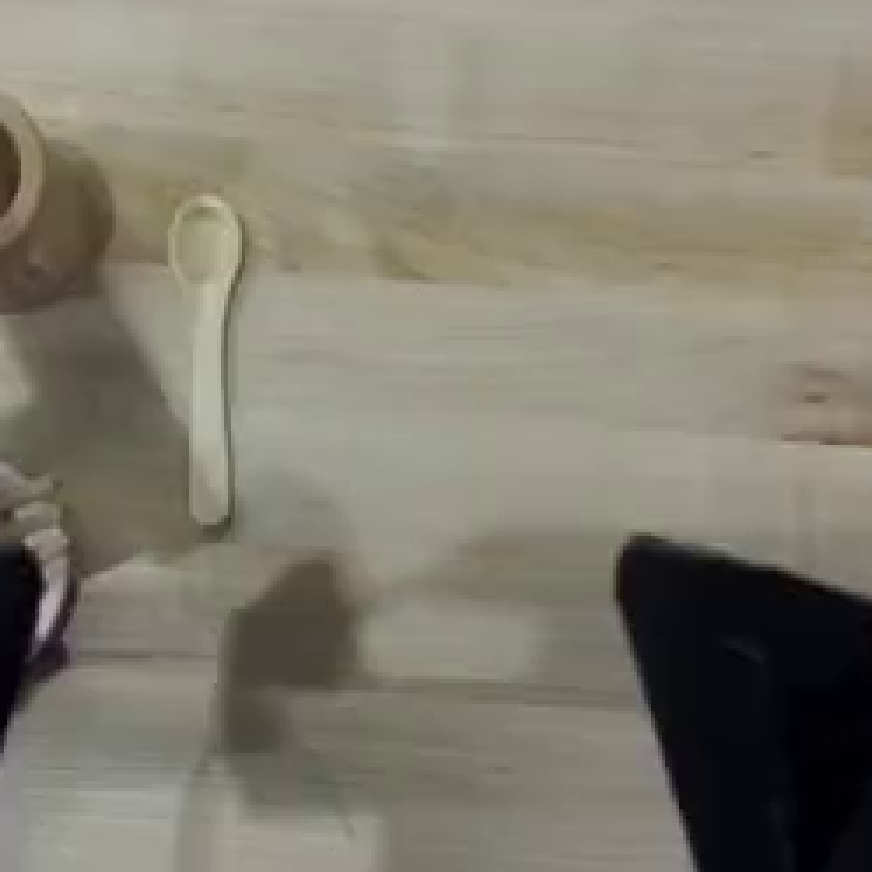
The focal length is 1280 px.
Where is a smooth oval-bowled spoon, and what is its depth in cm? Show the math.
Location: (204, 225)
Edge pixels: (206, 197), (206, 527)
Size in the image = 527 − 197 = 330 px
Actual size ≈ 11.2 cm
Depth = focal length × actual size ÷ size in the image = 1280 × 11.2 ÷ 330 = 43.4 cm
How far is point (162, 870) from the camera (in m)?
0.41
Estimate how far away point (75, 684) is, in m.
0.42
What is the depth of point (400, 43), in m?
0.44
